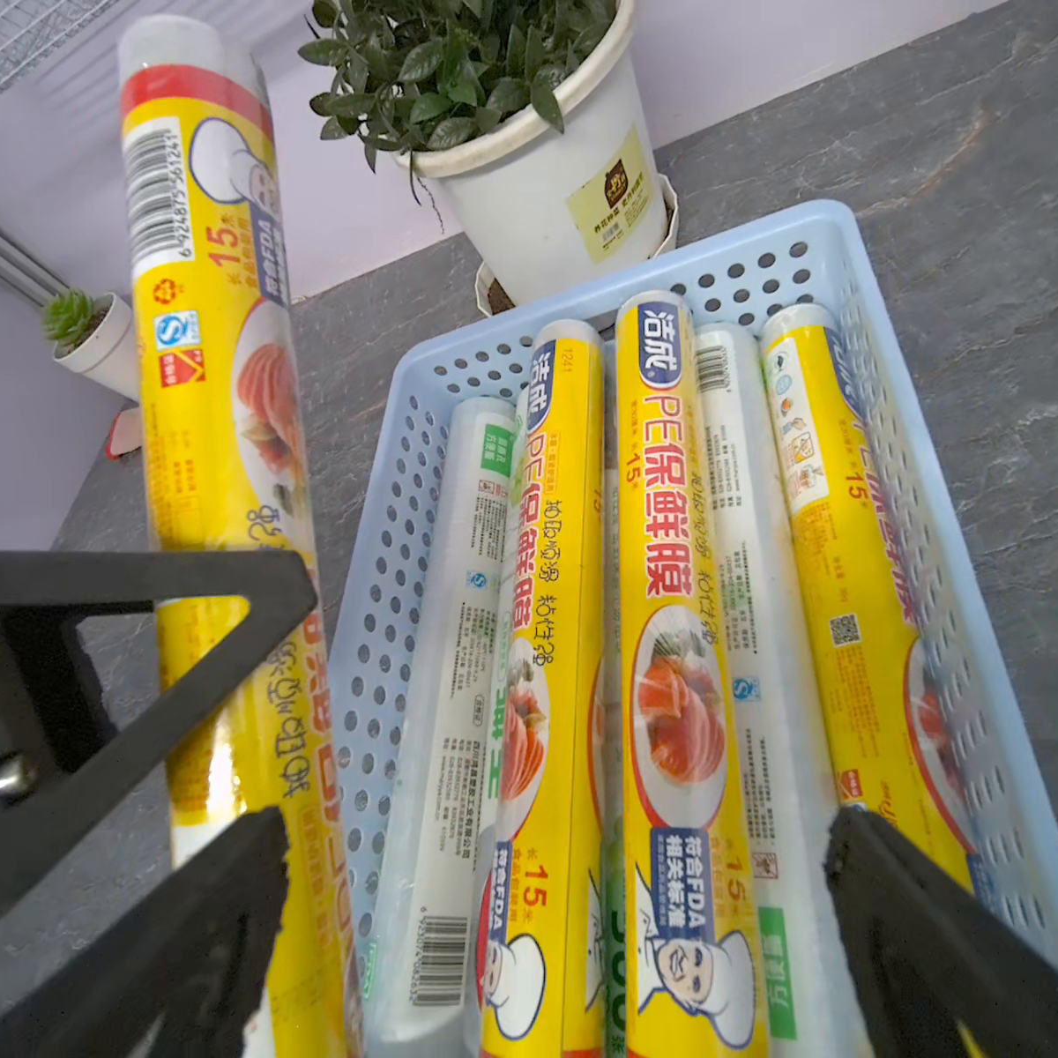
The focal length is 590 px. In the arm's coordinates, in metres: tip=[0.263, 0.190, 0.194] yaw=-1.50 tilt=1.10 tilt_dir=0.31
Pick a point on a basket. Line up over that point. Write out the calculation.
Basket: at (786, 258)
Going straight down, the gripper lands at: (700, 891)
Error right in the image ≈ 0.073 m
Error up in the image ≈ 0.251 m
Image right, in the arm's axes = (cos(yaw), sin(yaw)) = (cos(-1.50), sin(-1.50)) = (0.071, -0.997)
Image up, in the arm's axes = (-sin(yaw), cos(yaw)) = (0.997, 0.071)
Move = error right * image right + error up * image up = 0.073 * (0.071, -0.997) + 0.251 * (0.997, 0.071) = (0.255, -0.055) m
New position = tip + move = (0.263, 0.190) + (0.255, -0.055) = (0.518, 0.135) m
Length of the move = sqrt(0.255^2 + (-0.055)^2) = 0.261 m
Lined up before the move (within 0.02 m)? 0.261 >= 0.02, so no
